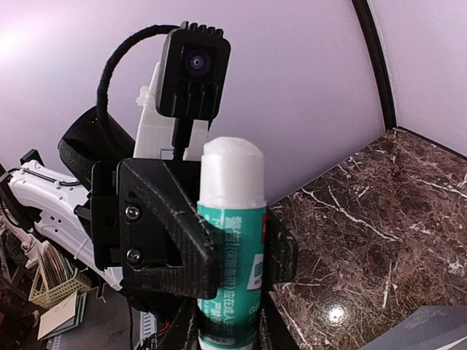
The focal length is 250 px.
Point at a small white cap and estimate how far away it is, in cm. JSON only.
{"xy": [232, 162], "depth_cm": 7.4}
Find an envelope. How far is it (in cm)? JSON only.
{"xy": [63, 311], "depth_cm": 57.4}
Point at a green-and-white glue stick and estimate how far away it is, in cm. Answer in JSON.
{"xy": [232, 204], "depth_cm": 7.3}
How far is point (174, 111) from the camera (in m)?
0.128
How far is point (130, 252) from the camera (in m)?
0.110
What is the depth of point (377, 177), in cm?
50.9
